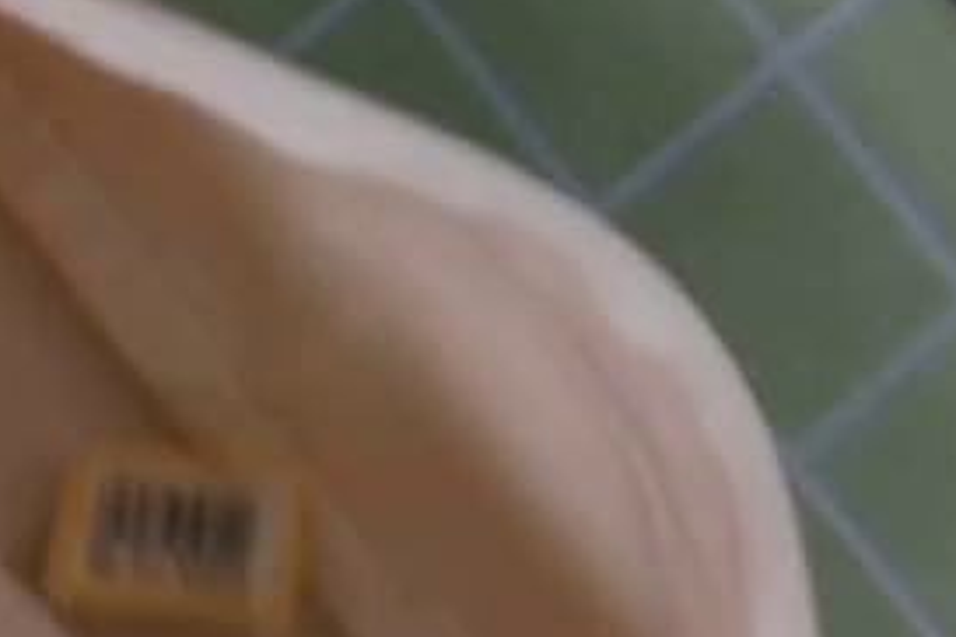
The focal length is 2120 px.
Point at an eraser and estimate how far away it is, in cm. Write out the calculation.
Position in the image: (173, 537)
Endpoints: (50, 526), (305, 550)
Apparent size = sqrt((305 - 50)**2 + (550 - 526)**2) = 256 px
True size ~ 3.6 cm
Distance = focal length * true size / apparent size = 2120 * 3.6 / 256 = 29.8 cm
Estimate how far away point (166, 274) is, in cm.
29.8
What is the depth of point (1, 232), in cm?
29.7
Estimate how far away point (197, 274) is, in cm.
29.6
